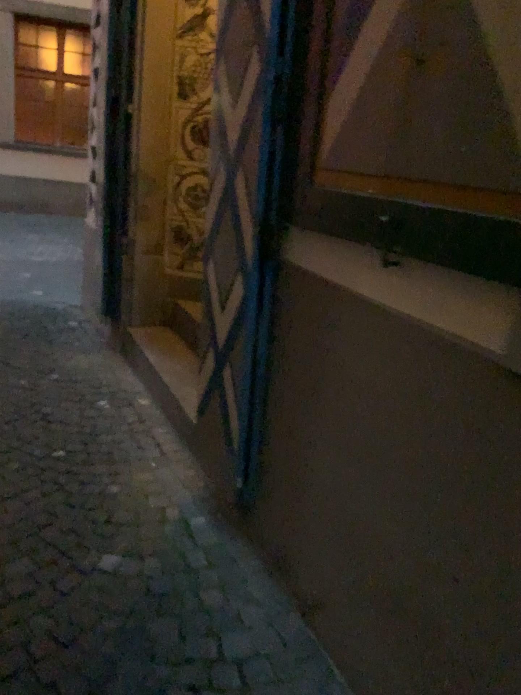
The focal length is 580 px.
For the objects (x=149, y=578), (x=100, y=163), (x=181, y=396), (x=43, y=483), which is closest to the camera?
(x=149, y=578)

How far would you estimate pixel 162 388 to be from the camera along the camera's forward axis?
296 centimetres

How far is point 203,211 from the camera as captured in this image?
11.3 feet

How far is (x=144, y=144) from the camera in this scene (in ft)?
10.8

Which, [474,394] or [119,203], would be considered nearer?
[474,394]

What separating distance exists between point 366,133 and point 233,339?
2.51 ft

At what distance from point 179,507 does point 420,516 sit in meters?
1.19

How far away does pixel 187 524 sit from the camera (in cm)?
208

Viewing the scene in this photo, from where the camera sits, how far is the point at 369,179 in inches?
50.6

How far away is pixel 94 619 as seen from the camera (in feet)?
5.39

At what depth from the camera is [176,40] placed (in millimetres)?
3189

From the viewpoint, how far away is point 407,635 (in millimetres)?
1266

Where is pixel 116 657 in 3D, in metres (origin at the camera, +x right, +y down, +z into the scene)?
(-0.37, 0.83, 1.53)

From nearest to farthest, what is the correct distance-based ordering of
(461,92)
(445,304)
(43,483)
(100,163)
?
(461,92)
(445,304)
(43,483)
(100,163)

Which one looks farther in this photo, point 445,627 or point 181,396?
point 181,396

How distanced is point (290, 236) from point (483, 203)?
2.33 ft

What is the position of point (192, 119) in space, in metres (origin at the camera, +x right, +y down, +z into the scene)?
(-0.38, -1.26, 3.33)

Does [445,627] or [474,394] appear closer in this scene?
[474,394]

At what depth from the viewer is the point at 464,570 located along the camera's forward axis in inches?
43.3

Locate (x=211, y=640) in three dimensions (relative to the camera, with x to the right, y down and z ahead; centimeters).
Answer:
(-13, 82, 159)

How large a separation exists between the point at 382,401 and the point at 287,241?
580 millimetres

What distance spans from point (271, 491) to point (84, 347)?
2282 mm

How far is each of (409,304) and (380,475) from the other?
40 centimetres
